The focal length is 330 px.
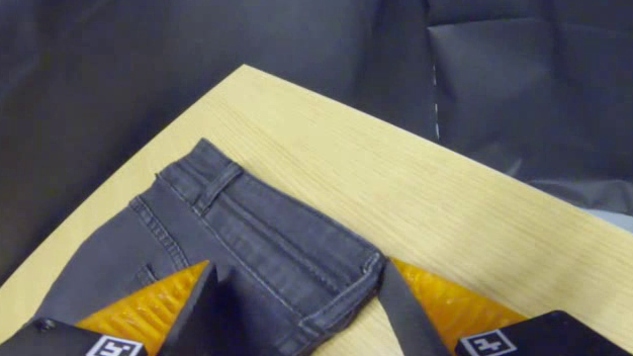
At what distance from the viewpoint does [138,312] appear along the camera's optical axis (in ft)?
0.32

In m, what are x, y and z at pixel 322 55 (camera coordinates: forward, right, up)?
(0.496, 0.011, 0.228)

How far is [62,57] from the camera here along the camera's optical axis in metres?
0.28

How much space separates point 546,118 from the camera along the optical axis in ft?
2.09

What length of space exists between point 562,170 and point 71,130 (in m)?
1.10

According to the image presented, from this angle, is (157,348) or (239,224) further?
(239,224)

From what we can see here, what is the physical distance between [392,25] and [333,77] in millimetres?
175

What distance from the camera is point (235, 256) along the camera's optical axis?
0.589 feet

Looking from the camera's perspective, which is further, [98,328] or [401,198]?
[401,198]

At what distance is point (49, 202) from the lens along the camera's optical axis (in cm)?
36.0

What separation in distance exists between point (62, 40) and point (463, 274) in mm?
464

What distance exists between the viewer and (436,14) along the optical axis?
0.57 meters

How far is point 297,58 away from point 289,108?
0.24 m

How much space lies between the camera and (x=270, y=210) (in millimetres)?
196

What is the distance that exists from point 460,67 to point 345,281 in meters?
0.68

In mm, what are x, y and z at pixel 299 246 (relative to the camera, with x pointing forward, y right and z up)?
(173, -9, -43)

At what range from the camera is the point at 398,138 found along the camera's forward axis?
0.21m

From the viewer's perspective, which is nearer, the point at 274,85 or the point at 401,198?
the point at 401,198

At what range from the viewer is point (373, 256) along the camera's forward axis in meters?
0.15

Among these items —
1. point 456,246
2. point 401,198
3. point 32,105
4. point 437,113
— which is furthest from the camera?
point 437,113

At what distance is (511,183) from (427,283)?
79 millimetres

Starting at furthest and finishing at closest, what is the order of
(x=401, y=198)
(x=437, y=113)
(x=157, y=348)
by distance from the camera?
(x=437, y=113) > (x=401, y=198) > (x=157, y=348)

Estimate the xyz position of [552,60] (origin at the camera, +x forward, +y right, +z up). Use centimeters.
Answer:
(51.3, 51.7, 25.9)
